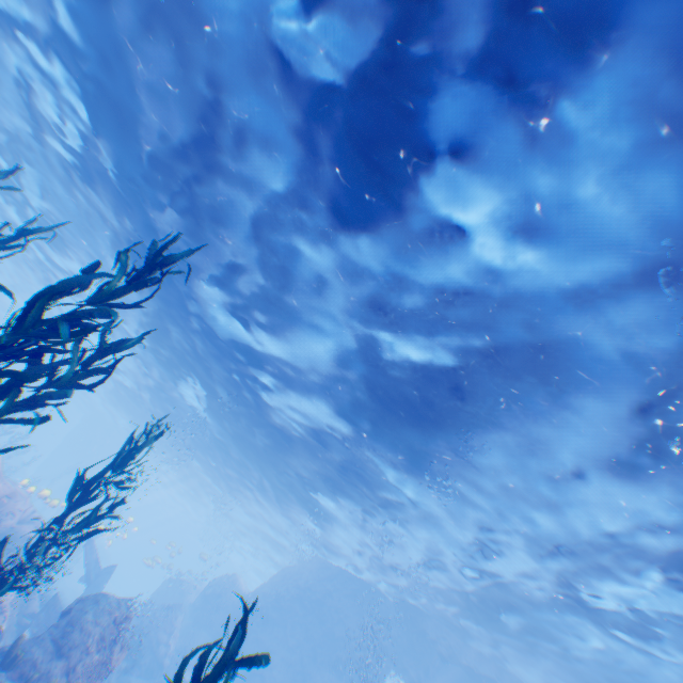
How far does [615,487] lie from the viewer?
820cm

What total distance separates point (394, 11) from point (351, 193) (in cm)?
300

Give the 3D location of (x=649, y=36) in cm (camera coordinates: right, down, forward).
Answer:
(380, -376, 421)

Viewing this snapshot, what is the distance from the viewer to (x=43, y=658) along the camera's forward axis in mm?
8547

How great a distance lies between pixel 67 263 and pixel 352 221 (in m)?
20.6

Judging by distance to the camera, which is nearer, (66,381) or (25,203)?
(66,381)

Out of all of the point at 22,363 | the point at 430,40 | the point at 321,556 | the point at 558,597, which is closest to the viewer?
the point at 430,40

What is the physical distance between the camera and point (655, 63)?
4297 millimetres

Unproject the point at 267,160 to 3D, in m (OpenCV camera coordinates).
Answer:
(-1.81, -4.42, 8.34)

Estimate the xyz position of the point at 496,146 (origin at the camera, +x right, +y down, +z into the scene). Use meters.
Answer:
(2.58, -3.24, 5.68)

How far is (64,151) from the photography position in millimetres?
13250

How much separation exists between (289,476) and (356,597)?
10675 mm

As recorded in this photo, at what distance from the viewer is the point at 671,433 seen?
22.2 ft

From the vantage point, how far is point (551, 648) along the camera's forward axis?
14.5m

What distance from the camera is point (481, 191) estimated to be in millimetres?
6176

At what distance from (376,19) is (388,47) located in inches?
17.2

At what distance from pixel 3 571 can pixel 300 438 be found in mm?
11911

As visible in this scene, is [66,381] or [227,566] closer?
[66,381]

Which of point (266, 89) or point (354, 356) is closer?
point (266, 89)

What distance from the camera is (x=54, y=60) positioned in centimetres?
1053

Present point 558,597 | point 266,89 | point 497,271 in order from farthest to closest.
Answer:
point 558,597, point 266,89, point 497,271

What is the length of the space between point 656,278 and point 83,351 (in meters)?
9.12

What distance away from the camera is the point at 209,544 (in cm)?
6756
